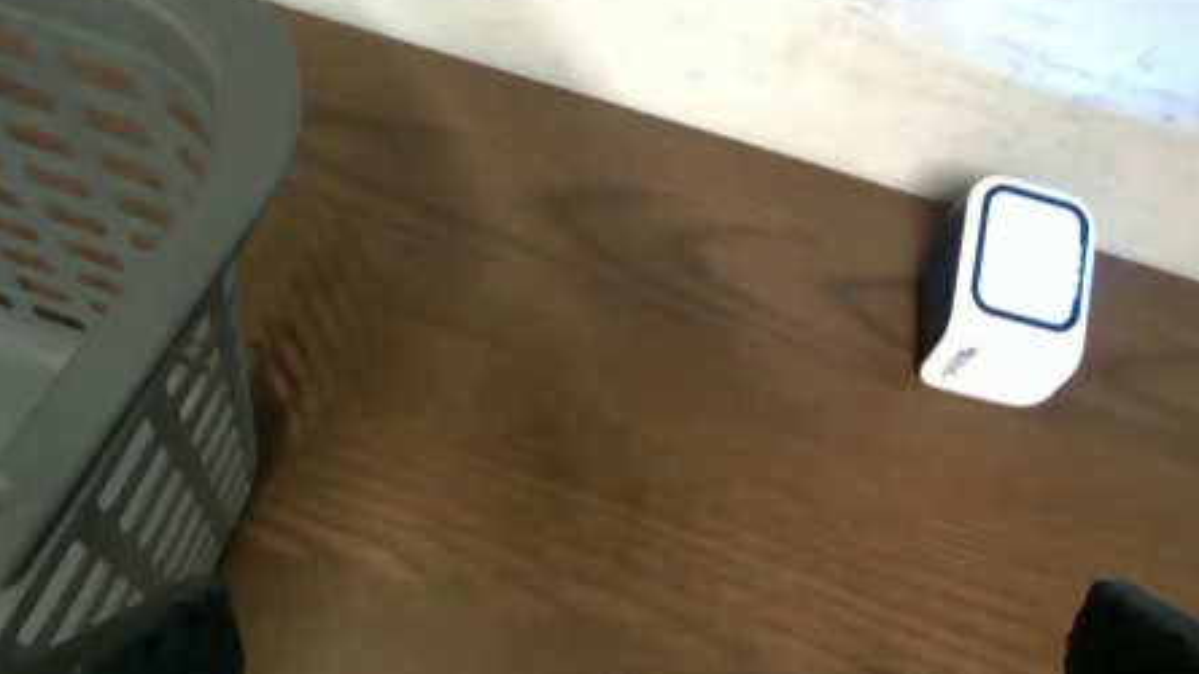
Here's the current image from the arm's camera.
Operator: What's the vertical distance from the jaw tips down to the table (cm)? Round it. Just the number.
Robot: 37
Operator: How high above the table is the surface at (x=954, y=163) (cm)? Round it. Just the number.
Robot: 4
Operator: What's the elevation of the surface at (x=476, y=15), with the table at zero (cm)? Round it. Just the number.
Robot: 4
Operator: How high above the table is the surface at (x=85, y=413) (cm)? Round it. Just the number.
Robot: 27
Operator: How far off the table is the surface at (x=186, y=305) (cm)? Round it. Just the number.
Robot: 27
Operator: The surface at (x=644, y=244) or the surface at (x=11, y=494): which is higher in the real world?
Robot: surface at (x=11, y=494)
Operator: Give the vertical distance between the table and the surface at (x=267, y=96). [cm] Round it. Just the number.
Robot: 27
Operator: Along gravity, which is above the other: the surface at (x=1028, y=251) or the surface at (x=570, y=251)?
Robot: surface at (x=1028, y=251)
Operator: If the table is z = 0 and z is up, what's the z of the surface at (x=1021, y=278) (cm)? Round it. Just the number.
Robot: 7
